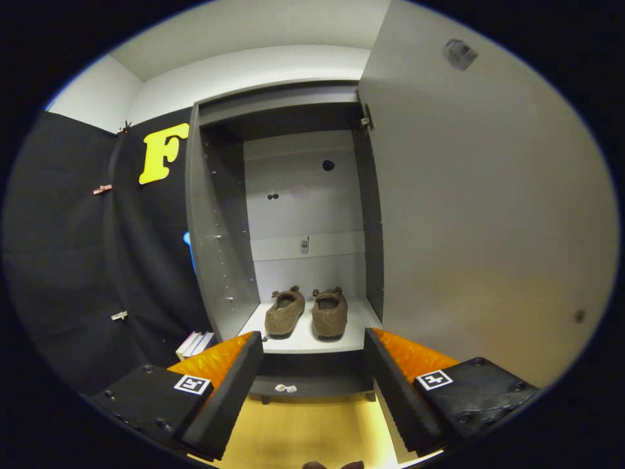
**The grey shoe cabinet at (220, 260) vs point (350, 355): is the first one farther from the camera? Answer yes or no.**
no

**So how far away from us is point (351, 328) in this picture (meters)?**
About 0.429m from the camera.

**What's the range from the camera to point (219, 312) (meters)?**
About 0.378m.

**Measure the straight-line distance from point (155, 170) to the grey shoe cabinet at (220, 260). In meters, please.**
That's roughly 0.602m.

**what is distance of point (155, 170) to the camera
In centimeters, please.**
That's 65.0cm.

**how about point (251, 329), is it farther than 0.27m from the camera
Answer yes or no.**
yes

